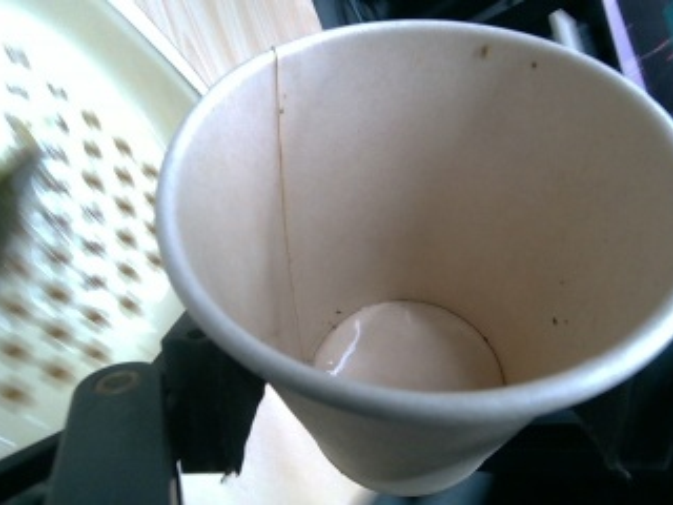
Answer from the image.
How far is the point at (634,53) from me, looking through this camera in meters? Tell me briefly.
About 1.572 m.

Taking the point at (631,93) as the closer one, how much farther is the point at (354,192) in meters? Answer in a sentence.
Depth difference is 0.040 m.

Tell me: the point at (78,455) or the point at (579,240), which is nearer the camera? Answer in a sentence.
The point at (78,455) is the nearer one.

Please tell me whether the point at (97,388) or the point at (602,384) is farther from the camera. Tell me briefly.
Farther: the point at (97,388)

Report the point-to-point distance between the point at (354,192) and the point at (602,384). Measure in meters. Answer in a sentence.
I'd say 0.075 m.

